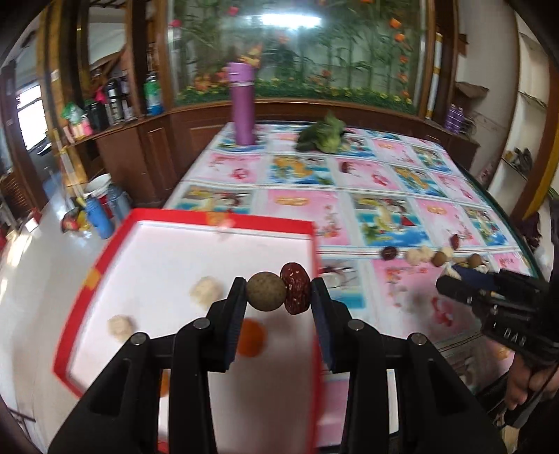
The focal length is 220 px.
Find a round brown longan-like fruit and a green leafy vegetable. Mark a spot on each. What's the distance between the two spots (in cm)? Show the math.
Round brown longan-like fruit: at (265, 291), depth ≈ 11.0 cm
Green leafy vegetable: at (323, 134), depth ≈ 45.1 cm
Gap across the image ≈ 27.5 cm
Depth gap = 45.1 − 11.0 = 34.1 cm
Straight-line distance = √(gap across the image² + depth gap²) = √(27.5² + 34.1²) = 43.8 cm
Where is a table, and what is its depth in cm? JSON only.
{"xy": [391, 177], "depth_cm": 42.1}
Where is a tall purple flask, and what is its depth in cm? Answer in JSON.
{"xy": [241, 104], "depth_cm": 45.7}
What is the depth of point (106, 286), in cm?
20.1
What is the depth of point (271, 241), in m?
0.272
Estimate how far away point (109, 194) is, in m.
1.177
